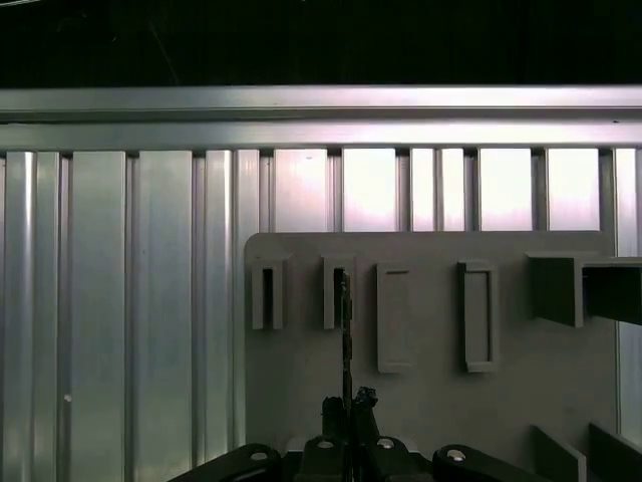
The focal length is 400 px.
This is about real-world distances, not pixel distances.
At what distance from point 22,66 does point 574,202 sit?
1.272 metres

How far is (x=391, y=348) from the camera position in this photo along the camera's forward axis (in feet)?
0.697

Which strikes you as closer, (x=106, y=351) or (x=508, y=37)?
(x=106, y=351)

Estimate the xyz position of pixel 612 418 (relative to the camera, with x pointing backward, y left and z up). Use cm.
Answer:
(-22.1, -16.4, -9.6)

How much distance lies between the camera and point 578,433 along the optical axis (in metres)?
0.220

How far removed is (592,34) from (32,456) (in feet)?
4.408

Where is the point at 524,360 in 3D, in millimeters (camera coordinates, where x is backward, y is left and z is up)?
(-221, -115, -64)

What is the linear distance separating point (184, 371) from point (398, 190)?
16.2cm

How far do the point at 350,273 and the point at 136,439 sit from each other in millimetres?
157

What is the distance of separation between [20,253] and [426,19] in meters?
1.073

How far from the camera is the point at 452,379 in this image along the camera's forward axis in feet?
0.726

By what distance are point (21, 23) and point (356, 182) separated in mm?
1228

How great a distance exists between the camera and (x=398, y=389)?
22.2cm

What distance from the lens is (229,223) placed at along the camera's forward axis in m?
0.230

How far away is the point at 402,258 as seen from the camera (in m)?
0.223

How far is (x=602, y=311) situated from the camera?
21.1 cm

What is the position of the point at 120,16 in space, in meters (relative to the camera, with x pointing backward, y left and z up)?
(-1.009, 0.510, 0.590)

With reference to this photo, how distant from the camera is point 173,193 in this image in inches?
9.08

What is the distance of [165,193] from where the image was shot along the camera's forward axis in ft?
0.757

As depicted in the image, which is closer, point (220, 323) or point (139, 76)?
point (220, 323)

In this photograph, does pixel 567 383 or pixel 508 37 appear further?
pixel 508 37
